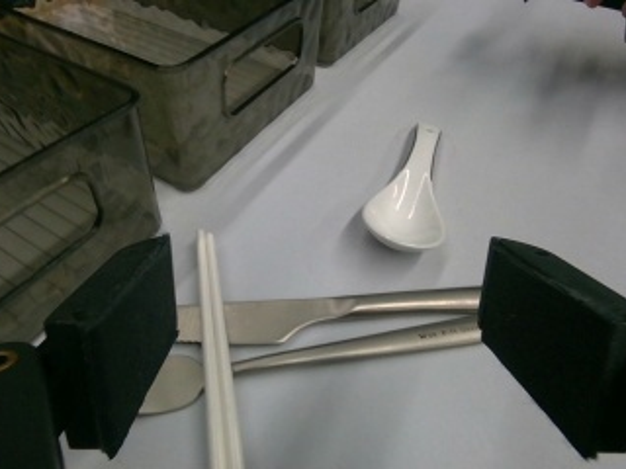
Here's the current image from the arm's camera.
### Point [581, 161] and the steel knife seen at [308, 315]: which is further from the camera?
Point [581, 161] sits farther back.

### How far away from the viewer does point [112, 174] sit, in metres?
Around 0.173 m.

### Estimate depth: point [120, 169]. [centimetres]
I'd say 17.5 cm.

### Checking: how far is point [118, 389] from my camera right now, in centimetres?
Looks like 6.9 cm.

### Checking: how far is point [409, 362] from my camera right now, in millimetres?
Around 187 mm.

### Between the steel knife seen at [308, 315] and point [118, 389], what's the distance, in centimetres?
I'd say 12.9 cm.

